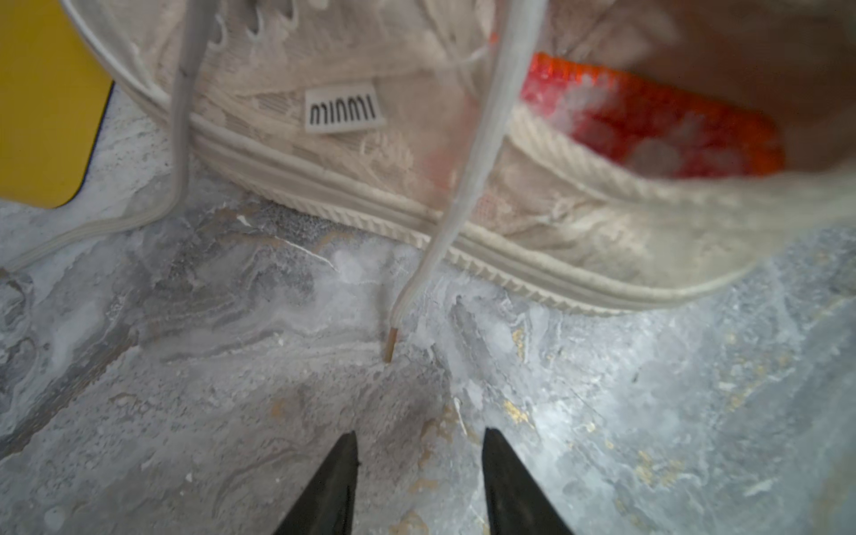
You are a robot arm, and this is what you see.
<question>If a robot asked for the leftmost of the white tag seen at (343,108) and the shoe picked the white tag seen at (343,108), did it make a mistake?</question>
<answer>no</answer>
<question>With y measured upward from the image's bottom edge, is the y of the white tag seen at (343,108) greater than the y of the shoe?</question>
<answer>yes</answer>
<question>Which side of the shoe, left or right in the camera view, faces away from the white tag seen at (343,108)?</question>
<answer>right</answer>
